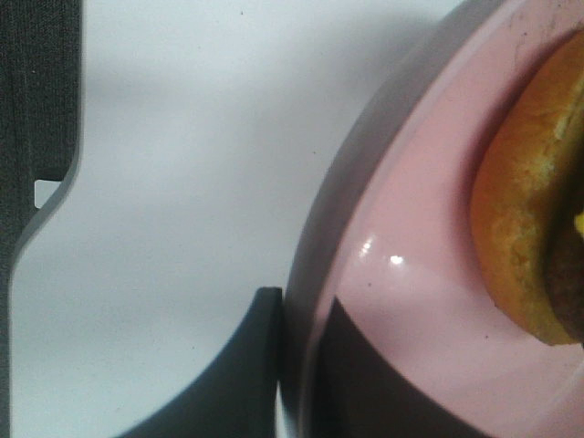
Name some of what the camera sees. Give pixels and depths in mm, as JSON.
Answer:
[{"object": "burger", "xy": [520, 227], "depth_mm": 117}]

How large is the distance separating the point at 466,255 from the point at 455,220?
0.041ft

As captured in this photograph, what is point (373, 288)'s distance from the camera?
4.65 inches

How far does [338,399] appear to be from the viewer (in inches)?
2.72

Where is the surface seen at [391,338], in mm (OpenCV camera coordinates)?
(27, 38, 125)

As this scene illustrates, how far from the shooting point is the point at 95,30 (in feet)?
0.543

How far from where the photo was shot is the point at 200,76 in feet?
0.614

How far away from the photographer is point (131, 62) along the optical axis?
0.174m

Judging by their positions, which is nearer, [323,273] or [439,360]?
[323,273]

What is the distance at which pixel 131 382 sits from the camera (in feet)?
0.771

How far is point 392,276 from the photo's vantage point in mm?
120

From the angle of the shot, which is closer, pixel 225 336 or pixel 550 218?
pixel 550 218

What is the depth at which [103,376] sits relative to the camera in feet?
0.740

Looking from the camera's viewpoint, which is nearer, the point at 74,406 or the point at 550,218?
the point at 550,218

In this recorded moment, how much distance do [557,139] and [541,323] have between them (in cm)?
5.0

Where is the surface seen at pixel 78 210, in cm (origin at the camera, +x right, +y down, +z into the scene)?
(-8.8, 0.4, 18.9)

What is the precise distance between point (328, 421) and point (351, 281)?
0.044 m
